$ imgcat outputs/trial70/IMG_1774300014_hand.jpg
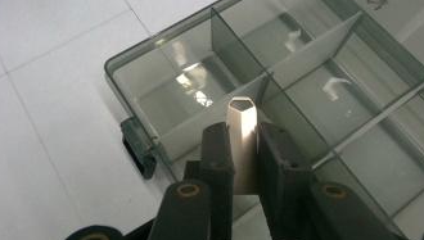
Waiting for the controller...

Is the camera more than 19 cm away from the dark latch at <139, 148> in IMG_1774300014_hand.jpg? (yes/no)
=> No.
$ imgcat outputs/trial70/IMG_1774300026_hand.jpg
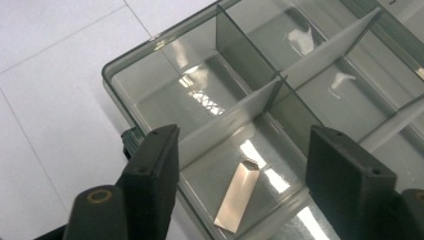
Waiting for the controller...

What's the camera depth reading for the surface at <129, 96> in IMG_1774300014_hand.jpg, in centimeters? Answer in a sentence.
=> The camera is 17.2 cm from the surface at <129, 96> in IMG_1774300014_hand.jpg.
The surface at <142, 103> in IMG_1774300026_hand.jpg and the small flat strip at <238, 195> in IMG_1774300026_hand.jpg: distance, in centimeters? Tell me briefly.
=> Roughly 7.5 cm.
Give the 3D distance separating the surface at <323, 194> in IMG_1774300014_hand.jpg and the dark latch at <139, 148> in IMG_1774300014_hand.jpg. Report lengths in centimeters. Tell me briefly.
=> approx 9.1 cm
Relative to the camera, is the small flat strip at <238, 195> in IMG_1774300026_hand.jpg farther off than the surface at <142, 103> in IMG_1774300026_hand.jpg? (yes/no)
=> No.
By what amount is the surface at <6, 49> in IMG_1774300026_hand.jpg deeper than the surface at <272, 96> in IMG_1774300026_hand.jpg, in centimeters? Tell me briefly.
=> About 3.9 cm further away.
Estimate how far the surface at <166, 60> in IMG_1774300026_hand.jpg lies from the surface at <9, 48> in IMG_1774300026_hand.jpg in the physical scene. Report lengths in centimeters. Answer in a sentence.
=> The distance is about 9.9 cm.
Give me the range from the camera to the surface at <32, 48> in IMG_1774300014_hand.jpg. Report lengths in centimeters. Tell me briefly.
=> Depth: 19.1 cm.
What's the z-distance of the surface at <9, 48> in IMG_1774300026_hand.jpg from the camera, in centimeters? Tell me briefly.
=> Estimated at 17.7 cm.
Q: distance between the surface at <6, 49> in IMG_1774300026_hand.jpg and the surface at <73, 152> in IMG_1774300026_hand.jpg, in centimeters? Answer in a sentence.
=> It comes to 8.3 cm.
